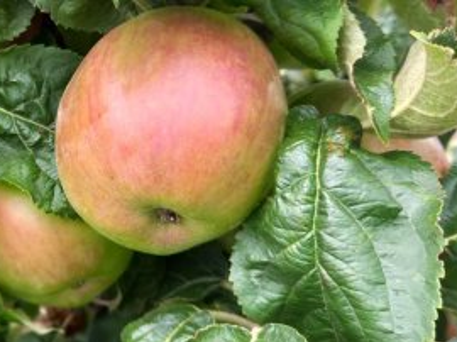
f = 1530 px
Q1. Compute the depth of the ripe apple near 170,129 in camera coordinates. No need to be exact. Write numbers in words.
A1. forty-six centimetres

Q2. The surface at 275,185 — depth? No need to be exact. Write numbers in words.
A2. forty-eight centimetres

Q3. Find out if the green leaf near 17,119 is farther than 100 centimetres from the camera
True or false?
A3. false

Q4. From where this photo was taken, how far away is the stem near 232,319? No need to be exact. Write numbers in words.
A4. fifty-one centimetres

